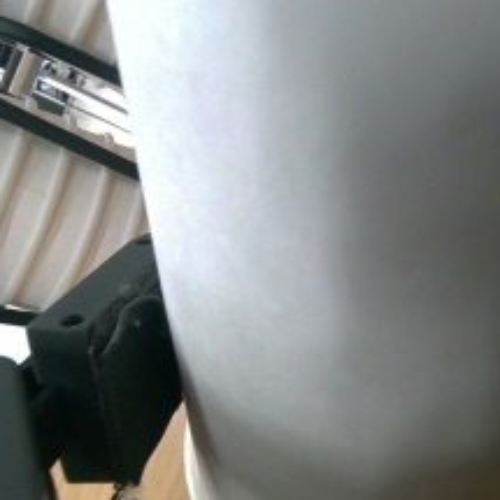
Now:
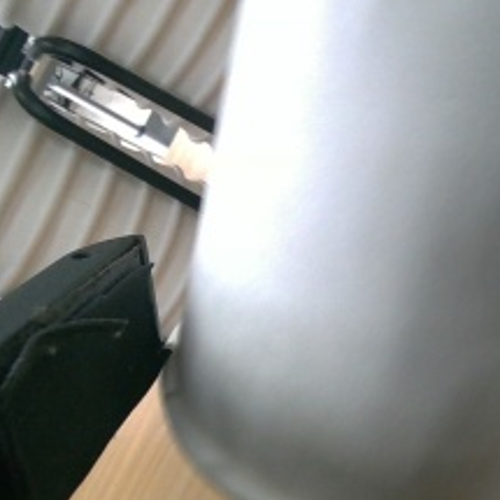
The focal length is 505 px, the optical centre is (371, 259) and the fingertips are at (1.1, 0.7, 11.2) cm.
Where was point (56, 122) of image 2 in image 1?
out of view
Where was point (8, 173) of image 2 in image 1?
out of view
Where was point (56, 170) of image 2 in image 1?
[4, 158]
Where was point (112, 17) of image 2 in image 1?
out of view
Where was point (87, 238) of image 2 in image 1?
[44, 228]
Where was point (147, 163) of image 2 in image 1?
[106, 146]
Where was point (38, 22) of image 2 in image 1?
out of view
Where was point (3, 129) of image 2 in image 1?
out of view
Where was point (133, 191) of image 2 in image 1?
[92, 176]
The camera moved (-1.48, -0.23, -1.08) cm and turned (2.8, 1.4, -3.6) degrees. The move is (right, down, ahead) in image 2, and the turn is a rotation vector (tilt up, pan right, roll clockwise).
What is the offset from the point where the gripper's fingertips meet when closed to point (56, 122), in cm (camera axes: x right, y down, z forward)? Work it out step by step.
In image 1: out of view, so can't triangulate
Depth by eye ≈ 18.4 cm
Right of the camera = (x − centre x) × depth / focal length = (56 − 371) × 18.4 / 505 = -11.5 cm
Down from the camera = (y − centre y) × depth / focal length = (122 − 259) × 18.4 / 505 = -5.0 cm
From the fingertips = (right, down, depth) − fingertips = (-11.5, -5.0, 18.4) − (1.1, 0.7, 11.2) = (-12.6, -5.7, 7.2) cm
Between the fingers? no
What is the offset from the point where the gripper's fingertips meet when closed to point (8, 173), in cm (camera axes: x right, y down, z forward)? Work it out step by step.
In image 1: out of view, so can't triangulate
Depth by eye ≈ 17.6 cm
Right of the camera = (x − centre x) × depth / focal length = (8 − 371) × 17.6 / 505 = -12.7 cm
Down from the camera = (y − centre y) × depth / focal length = (173 − 259) × 17.6 / 505 = -3.0 cm
From the fingertips = (right, down, depth) − fingertips = (-12.7, -3.0, 17.6) − (1.1, 0.7, 11.2) = (-13.8, -3.7, 6.4) cm
Between the fingers? no
